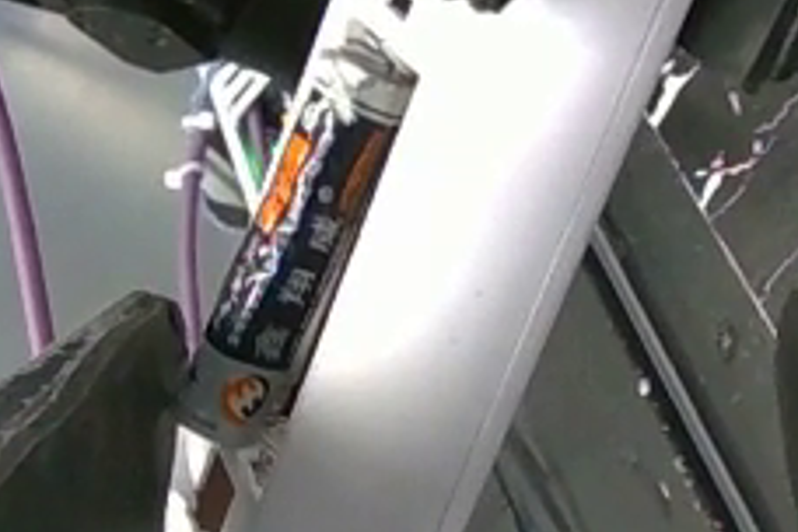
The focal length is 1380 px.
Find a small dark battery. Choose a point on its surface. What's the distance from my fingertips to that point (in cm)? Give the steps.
Where the fingertips would meet: at (483, 326), depth ≈ 14.9 cm
Small dark battery: at (351, 106), depth ≈ 13.4 cm
Forward = object depth - fingertip depth = 13.4 - 14.9 = -1.5 cm
Right of the fingertips ≈ -1.3 cm
Down from the fingertips ≈ -2.3 cm
Straight-line distance = √(forward² + right² + down²) = √((-1.5)² + (-1.3)² + (-2.3)²) = 3.0 cm
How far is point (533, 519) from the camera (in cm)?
42.3
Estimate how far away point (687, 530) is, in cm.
38.8
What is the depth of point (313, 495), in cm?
13.0
